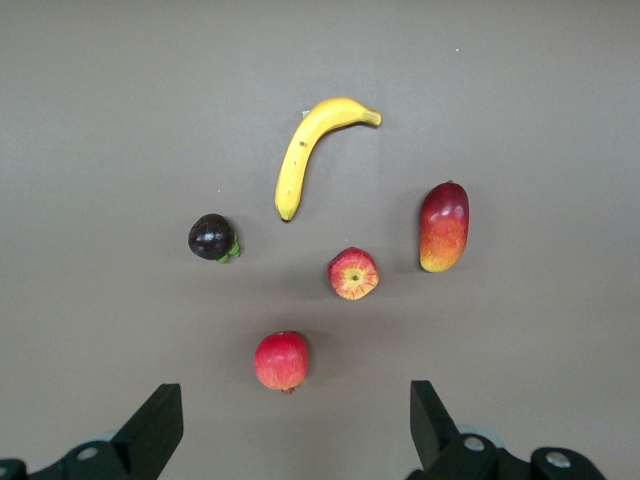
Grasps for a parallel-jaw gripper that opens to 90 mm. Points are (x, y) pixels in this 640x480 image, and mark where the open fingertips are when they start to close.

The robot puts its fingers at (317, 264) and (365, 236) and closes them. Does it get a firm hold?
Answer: No

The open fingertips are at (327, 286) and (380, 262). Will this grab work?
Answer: Yes

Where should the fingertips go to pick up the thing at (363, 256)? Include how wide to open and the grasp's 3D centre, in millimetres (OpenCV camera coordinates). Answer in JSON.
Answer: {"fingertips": [[322, 279], [382, 263]], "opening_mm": 84, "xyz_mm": [39, 37, 526]}

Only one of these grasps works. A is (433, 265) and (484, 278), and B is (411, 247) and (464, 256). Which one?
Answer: B

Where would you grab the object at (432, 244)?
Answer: [[411, 227], [471, 226]]

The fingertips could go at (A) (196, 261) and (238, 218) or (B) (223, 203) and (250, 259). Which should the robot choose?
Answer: A

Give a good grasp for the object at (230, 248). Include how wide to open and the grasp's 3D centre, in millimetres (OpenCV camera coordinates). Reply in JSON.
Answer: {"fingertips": [[201, 208], [229, 264]], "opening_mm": 84, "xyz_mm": [-148, -10, 532]}

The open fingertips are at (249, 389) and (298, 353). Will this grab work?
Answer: No

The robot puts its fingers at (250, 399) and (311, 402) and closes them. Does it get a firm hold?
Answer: No

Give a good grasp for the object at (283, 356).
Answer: [[250, 351], [312, 368]]

